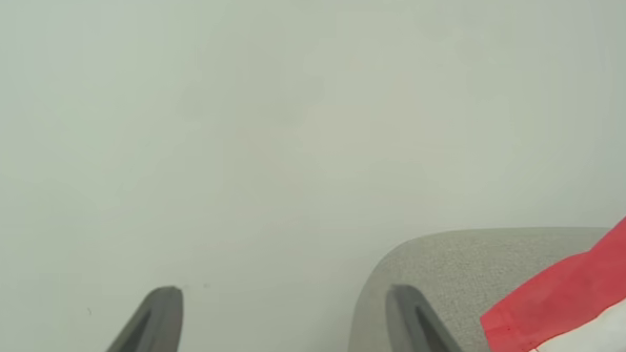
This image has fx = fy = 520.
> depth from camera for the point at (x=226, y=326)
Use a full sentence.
From the lens, the point at (x=226, y=326) is about 67.5 cm away.
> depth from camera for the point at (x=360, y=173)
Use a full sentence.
From the lens, the point at (x=360, y=173) is about 59.8 cm away.
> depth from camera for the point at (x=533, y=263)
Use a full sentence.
From the lens, the point at (x=533, y=263) is about 43.8 cm away.
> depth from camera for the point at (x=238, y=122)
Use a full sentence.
From the lens, the point at (x=238, y=122) is about 59.0 cm away.
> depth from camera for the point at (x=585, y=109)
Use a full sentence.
From the lens, the point at (x=585, y=109) is about 56.2 cm away.
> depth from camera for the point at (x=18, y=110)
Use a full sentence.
From the lens, the point at (x=18, y=110) is about 59.9 cm away.
